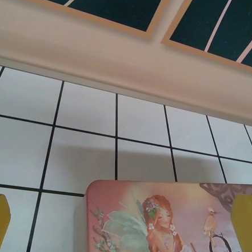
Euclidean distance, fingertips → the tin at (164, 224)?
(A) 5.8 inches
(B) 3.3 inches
(A)
